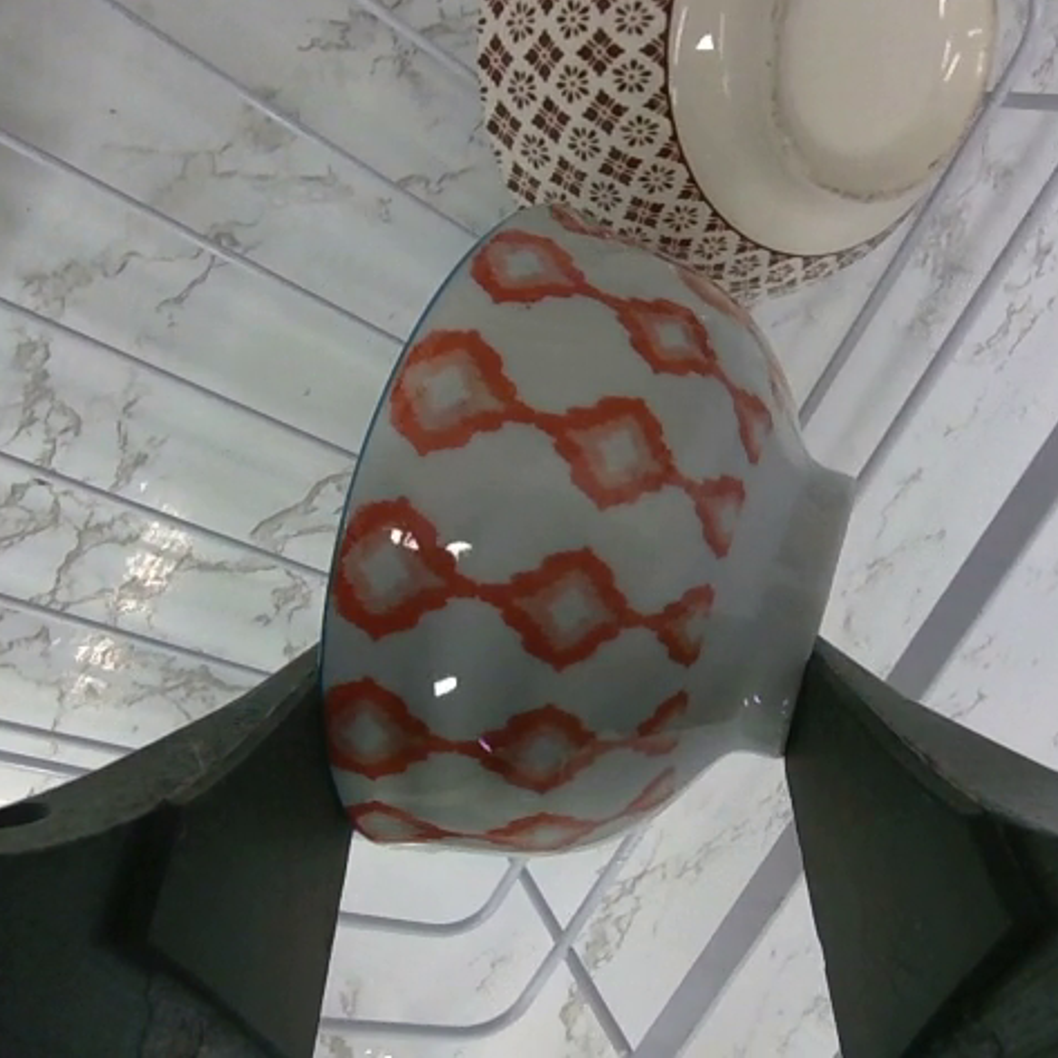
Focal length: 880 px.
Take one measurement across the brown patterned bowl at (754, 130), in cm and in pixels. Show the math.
Physical size ~ 9.5 cm
Edge pixels: (493, 143), (958, 143)
Apparent size = 958 - 493 = 465 px
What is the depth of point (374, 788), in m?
0.118
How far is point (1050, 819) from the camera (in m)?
0.069
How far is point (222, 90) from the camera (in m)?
0.191
